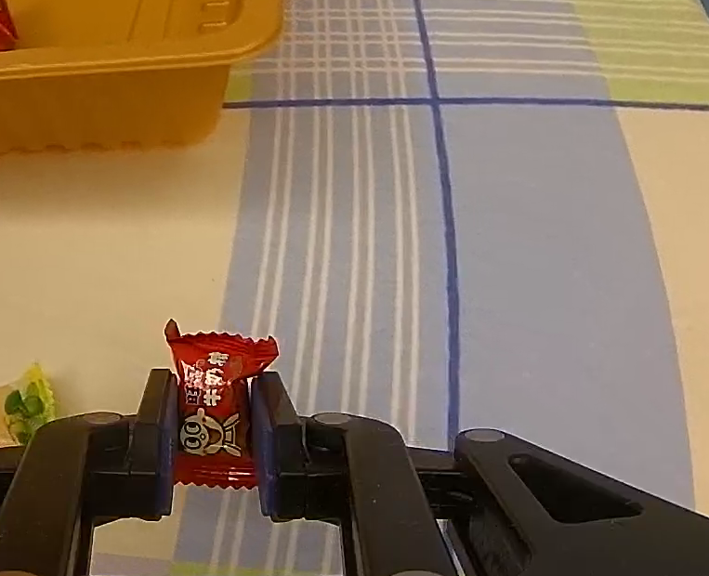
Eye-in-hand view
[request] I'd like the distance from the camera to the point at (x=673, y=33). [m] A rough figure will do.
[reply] 0.30
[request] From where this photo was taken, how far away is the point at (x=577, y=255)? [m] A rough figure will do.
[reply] 0.23
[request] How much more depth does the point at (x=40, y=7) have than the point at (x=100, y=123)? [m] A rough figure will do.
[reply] 0.07
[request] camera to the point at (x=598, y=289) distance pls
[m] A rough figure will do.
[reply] 0.22
